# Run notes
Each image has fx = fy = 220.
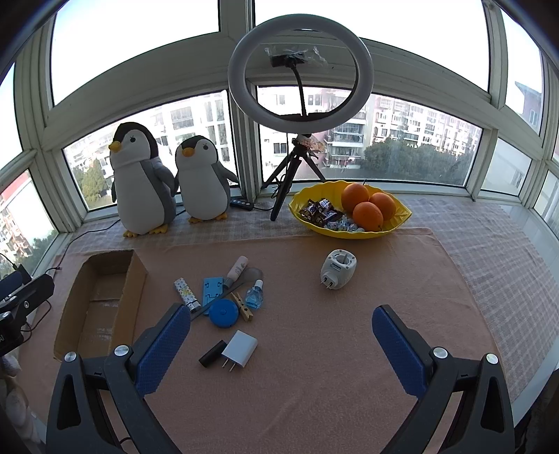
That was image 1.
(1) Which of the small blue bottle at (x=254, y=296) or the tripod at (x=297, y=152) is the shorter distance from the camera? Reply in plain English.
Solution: The small blue bottle is nearer.
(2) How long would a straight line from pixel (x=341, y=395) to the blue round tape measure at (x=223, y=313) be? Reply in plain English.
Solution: Close to 226 mm.
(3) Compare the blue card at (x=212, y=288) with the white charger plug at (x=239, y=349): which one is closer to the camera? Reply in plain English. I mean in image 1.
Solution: That would be the white charger plug.
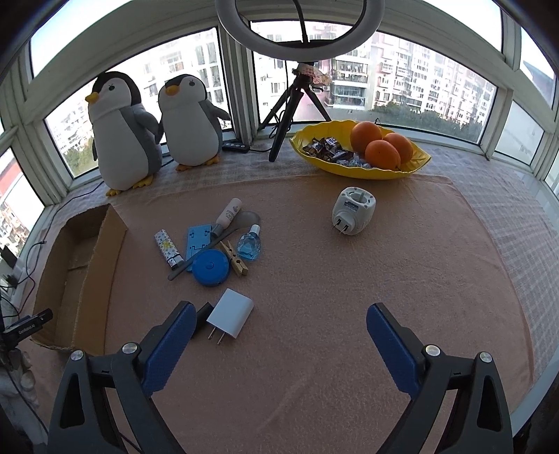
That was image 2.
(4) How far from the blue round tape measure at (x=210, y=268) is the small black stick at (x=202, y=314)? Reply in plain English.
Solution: The distance is about 62 mm.
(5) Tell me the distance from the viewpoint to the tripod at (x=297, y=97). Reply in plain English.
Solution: Somewhere near 356 mm.
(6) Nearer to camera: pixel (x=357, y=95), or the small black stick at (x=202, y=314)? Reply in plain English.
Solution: The closer one is the small black stick at (x=202, y=314).
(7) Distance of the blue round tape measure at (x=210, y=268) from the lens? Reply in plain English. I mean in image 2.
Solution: Depth: 266 mm.
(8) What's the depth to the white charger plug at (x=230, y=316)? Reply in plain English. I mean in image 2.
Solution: That's 220 mm.
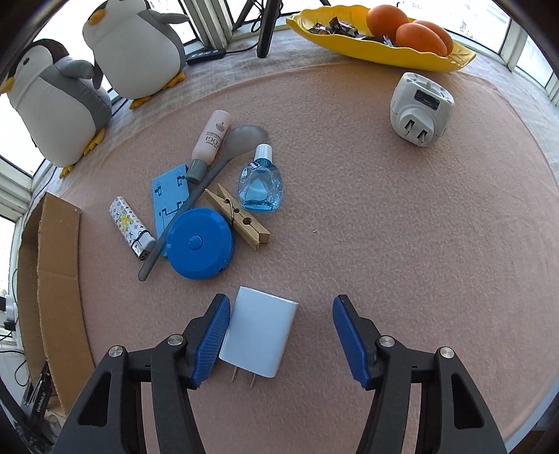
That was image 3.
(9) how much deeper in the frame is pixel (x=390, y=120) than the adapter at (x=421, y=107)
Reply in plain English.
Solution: 44 mm more distance.
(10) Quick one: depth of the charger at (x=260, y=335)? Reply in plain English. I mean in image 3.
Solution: It's 110 mm away.
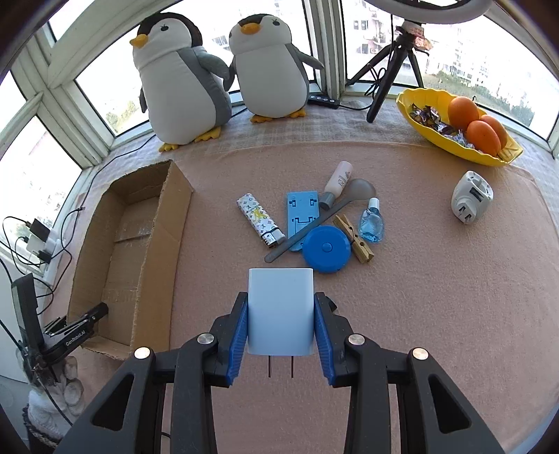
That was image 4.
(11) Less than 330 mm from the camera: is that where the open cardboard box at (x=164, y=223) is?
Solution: Yes.
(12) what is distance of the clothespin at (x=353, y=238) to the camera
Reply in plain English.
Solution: Depth: 217 mm.
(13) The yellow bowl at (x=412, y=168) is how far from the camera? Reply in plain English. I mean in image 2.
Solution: 368 mm, roughly.
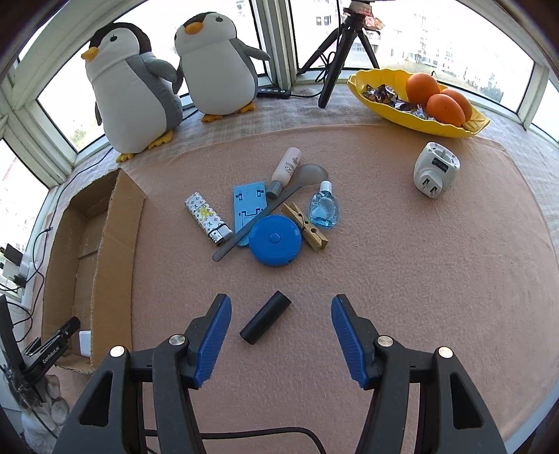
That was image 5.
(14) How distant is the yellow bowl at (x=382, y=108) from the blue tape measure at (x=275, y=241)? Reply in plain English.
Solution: My estimate is 242 mm.
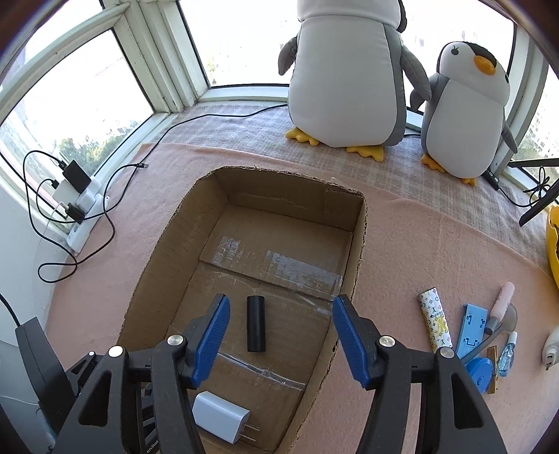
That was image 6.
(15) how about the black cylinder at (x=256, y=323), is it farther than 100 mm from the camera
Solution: Yes.
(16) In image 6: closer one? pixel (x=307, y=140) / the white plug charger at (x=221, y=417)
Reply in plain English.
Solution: I'd say the white plug charger at (x=221, y=417).
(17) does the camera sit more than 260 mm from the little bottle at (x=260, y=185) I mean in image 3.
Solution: No.
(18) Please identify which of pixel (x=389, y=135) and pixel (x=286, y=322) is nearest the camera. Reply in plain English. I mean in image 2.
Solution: Pixel (x=286, y=322) is closest.
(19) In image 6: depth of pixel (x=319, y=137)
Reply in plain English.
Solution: Looks like 282 mm.
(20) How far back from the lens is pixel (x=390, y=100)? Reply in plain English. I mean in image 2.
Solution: Around 442 mm.
